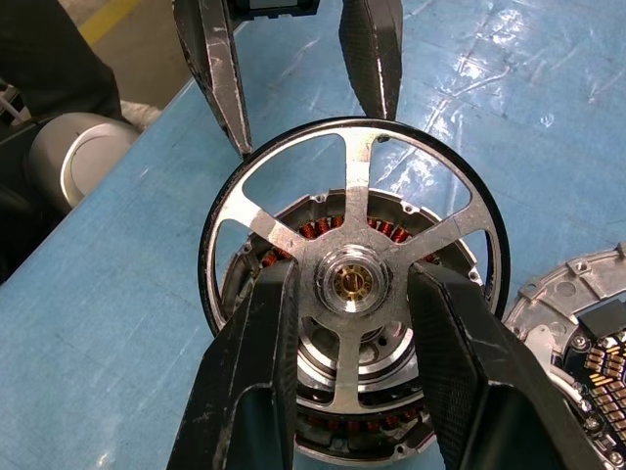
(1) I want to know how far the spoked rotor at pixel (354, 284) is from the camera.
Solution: The camera is 9.8 cm from the spoked rotor at pixel (354, 284).
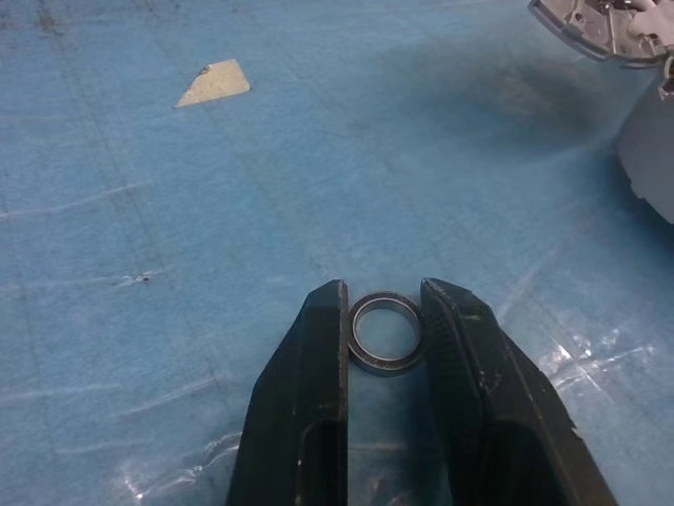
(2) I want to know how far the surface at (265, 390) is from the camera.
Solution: The camera is 6.8 cm from the surface at (265, 390).
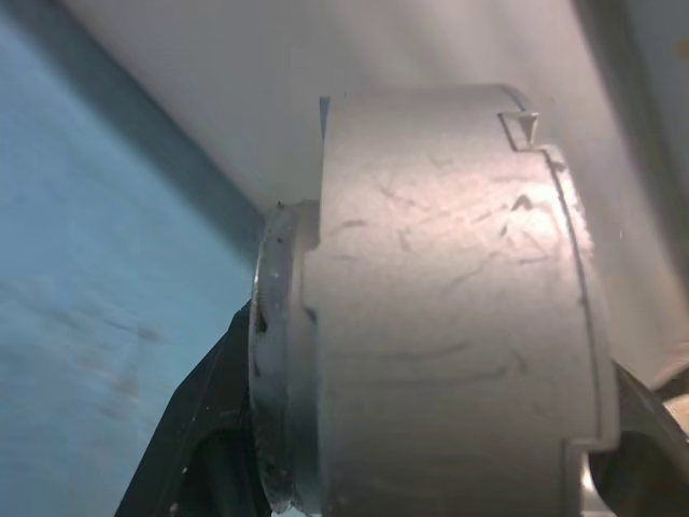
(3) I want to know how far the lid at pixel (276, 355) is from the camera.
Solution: The camera is 6.2 cm from the lid at pixel (276, 355).
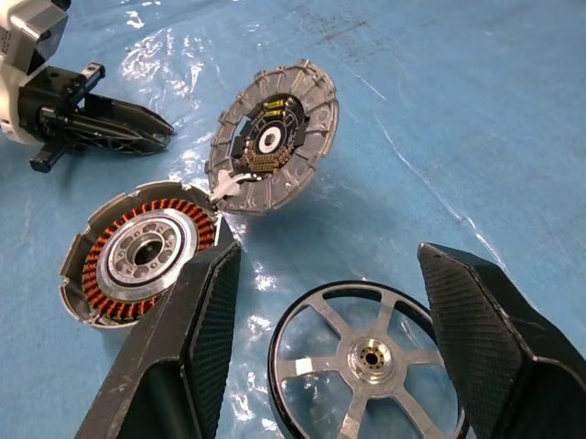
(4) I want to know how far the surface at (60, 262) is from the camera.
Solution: The camera is 24.6 cm from the surface at (60, 262).
